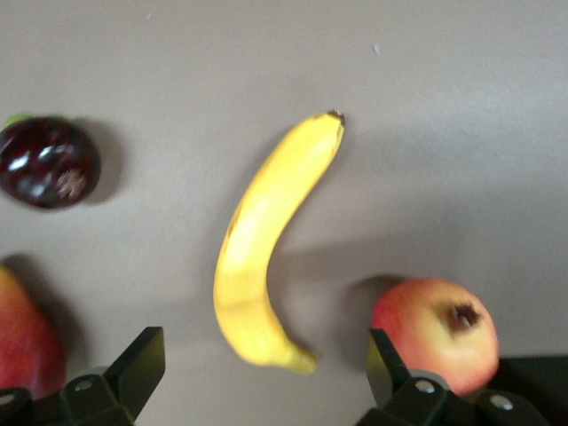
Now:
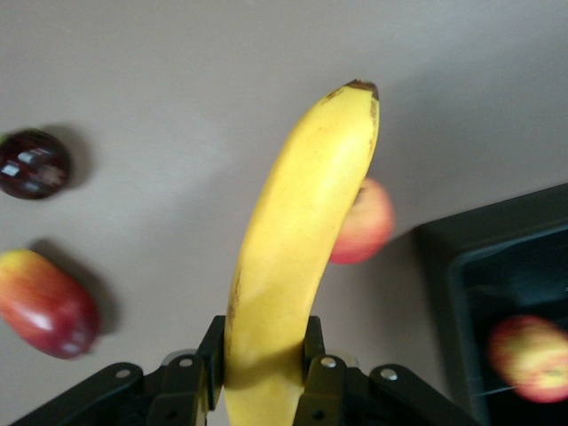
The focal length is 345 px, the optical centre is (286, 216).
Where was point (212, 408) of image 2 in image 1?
on the gripper
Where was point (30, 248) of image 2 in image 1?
[6, 262]
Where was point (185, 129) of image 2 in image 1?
[252, 169]
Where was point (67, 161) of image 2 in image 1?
[92, 169]
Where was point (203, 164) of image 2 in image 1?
hidden
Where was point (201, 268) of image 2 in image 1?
[217, 344]
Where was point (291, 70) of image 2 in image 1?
[401, 136]
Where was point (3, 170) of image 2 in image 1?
[8, 161]
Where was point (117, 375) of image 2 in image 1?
on the gripper
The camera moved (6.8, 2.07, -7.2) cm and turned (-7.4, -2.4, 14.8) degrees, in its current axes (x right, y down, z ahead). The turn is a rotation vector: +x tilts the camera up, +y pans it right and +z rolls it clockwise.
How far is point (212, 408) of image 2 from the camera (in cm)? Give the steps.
Match in image 1: it moves with the camera, so can't triangulate
Estimated depth ≈ 12.7 cm
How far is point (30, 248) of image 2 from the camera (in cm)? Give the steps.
Match in image 1: (6, 262)
Lens distortion: small
Without the rotation = (6, 262) rotated by (7.4, 2.4, -14.8) degrees = (49, 281)
Shift in y = 281 - 248 = 33 px
Pixels from centre = 281 - 216 = 65 px
Depth = (focal length * move down - pixels from centre * move ahead) / shift = (345 * 2.07 - 65 * (-7.2)) / 33 = (714.15 - (-468)) / 33 = 1182.15 / 33 = 35.8 cm
